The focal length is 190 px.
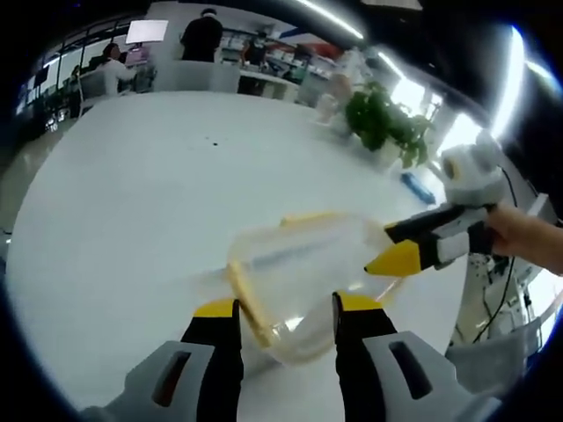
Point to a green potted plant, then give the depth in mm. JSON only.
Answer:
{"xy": [383, 123], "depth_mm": 524}

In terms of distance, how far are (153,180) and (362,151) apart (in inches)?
28.34

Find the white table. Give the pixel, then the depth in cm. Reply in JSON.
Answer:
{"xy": [132, 193], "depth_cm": 19.9}

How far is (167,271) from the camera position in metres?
0.157

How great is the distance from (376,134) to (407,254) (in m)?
0.576

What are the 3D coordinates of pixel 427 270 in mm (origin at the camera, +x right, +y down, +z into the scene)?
(297, 125, 300)

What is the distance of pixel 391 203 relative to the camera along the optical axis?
44.7cm

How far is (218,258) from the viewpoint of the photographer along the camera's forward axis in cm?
19.1

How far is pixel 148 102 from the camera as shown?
0.460m

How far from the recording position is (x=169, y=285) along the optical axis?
14.8 centimetres

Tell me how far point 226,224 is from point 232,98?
0.731 meters

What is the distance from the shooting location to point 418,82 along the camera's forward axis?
123.11 inches

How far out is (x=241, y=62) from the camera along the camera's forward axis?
329.0 cm

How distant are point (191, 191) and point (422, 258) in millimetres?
288

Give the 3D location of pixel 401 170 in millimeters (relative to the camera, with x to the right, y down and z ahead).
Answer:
(554, -200, 768)

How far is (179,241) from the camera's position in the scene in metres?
0.186

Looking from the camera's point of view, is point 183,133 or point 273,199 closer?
point 273,199

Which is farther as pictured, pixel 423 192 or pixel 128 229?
pixel 423 192

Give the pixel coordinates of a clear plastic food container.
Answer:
(303,272)

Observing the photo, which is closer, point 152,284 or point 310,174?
point 152,284
